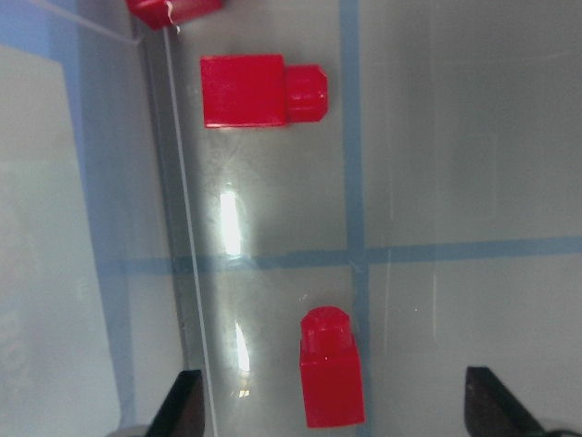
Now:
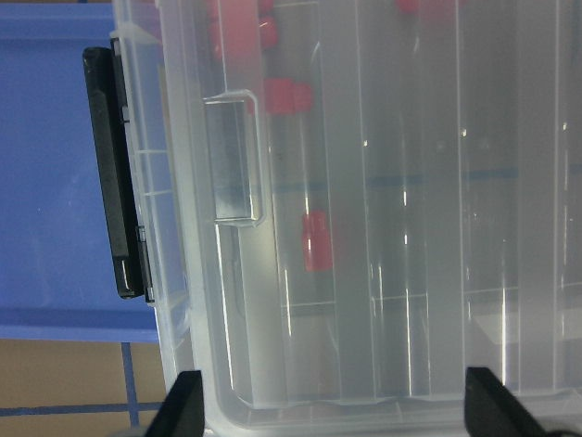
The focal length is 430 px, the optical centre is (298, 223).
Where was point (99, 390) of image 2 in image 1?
out of view
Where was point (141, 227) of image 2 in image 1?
out of view
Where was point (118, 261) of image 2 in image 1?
out of view
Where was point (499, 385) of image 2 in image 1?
on the gripper
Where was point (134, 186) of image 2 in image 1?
out of view
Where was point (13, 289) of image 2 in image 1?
out of view
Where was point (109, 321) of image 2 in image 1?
out of view
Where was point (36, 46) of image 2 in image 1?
out of view
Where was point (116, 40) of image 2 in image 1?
out of view
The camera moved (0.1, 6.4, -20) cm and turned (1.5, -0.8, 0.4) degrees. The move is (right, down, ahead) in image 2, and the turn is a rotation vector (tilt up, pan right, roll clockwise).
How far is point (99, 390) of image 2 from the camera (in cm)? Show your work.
Same point in image 1: out of view, so can't triangulate
Depth ≈ 47.9 cm
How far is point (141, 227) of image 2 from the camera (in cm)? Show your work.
Same point in image 1: out of view, so can't triangulate
Depth ≈ 29.1 cm
